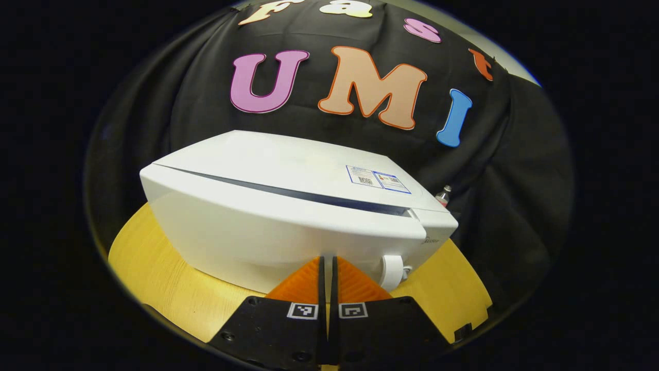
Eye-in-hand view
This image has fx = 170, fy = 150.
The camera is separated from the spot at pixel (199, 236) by 13 cm.
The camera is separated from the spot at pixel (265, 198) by 12 cm.
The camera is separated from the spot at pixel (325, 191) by 15 cm.
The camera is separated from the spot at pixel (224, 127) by 49 cm.
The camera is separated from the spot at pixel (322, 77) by 41 cm.
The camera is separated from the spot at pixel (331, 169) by 20 cm.
